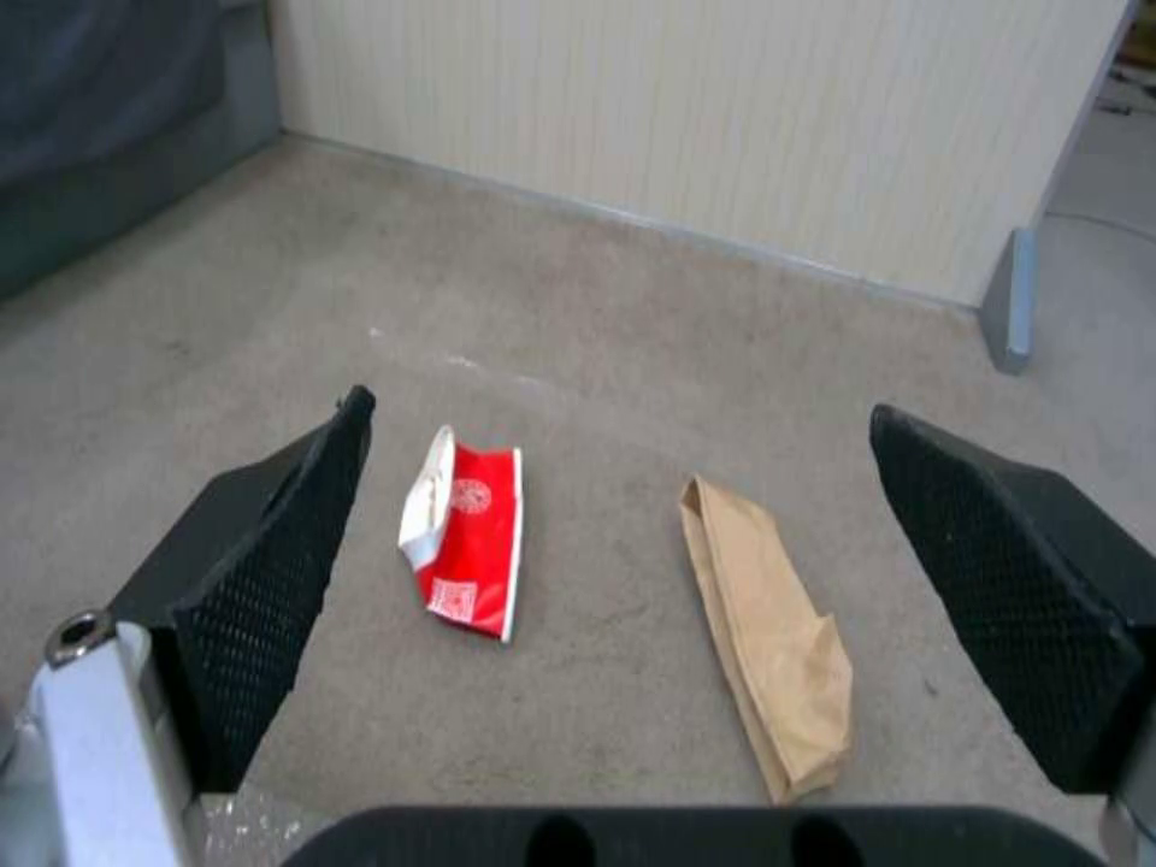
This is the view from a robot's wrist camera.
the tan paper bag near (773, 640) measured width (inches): 3
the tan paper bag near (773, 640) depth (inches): 17
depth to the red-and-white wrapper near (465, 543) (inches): 20
